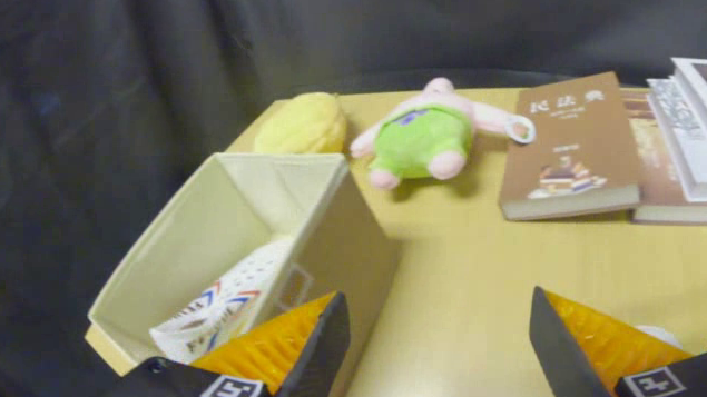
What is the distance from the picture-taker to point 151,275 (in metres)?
0.356

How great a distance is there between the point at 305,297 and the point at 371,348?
0.140m

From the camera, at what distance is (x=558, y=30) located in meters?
0.576

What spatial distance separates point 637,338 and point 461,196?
15.34 inches

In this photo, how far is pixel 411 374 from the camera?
0.329 metres

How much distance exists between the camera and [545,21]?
577mm

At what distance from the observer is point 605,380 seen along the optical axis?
0.227ft

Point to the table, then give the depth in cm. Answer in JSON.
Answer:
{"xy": [478, 280], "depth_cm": 37.3}

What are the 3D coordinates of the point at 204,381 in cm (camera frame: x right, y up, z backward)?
(-4.3, -5.6, -8.0)

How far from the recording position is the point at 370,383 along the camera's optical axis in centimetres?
33.7

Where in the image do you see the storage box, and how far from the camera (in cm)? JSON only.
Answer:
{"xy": [166, 258], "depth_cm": 37.6}

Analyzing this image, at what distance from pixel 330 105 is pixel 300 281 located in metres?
0.426

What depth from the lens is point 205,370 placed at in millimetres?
86

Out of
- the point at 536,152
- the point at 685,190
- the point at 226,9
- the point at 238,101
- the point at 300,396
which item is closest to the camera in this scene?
the point at 300,396

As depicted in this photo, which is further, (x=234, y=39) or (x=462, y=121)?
(x=234, y=39)

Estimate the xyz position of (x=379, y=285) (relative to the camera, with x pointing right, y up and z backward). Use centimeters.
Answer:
(2.5, -11.0, -39.4)

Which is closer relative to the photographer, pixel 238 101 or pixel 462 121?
pixel 462 121

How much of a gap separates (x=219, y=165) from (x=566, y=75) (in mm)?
702

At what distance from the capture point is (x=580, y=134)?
39.0cm
